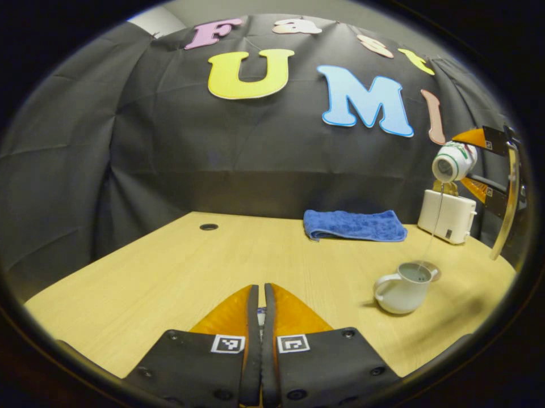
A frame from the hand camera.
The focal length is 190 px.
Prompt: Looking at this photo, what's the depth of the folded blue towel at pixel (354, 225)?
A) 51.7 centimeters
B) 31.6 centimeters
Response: A)

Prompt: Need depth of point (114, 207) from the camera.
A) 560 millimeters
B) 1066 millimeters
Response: A)

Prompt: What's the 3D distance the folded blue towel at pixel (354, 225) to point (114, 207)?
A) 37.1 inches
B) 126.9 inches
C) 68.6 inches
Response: A)

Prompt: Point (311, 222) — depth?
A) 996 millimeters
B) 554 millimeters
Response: B)

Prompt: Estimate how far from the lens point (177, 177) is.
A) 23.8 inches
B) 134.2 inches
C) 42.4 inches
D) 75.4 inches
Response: A)

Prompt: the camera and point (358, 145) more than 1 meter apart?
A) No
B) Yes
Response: A)

